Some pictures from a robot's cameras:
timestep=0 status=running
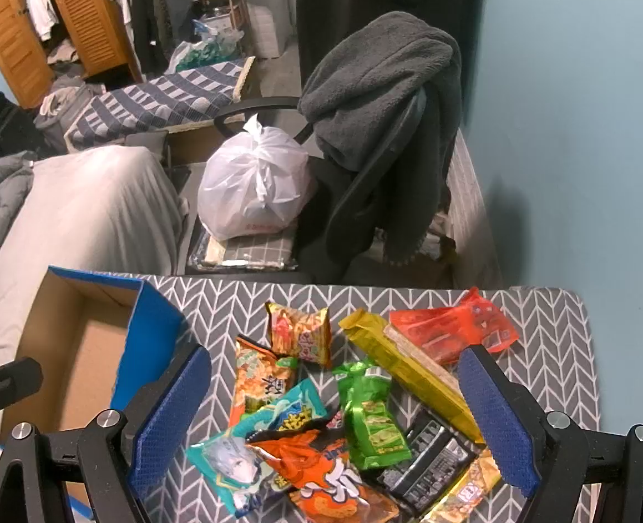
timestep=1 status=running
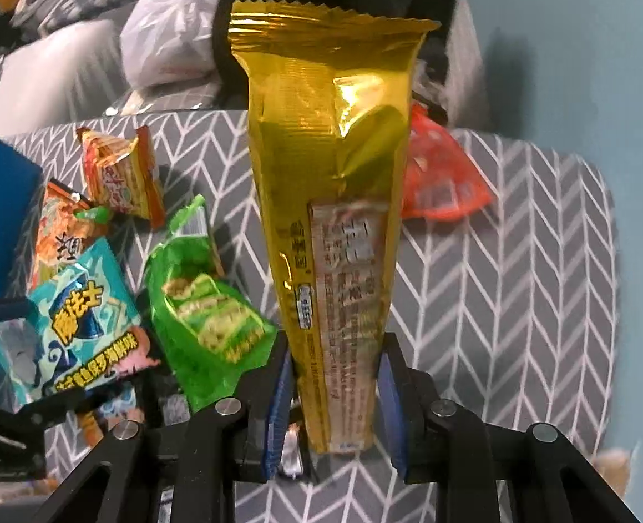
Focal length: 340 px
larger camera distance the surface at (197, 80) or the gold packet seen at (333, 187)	the surface at (197, 80)
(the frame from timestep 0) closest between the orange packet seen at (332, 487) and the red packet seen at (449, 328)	the orange packet
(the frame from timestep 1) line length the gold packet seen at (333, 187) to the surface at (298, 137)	1.4 cm
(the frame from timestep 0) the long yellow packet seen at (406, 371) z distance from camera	35.3 cm
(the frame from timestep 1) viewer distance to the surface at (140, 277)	26.0 cm
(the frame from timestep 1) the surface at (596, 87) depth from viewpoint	20.5 cm
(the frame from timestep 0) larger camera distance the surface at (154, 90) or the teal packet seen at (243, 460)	the surface at (154, 90)
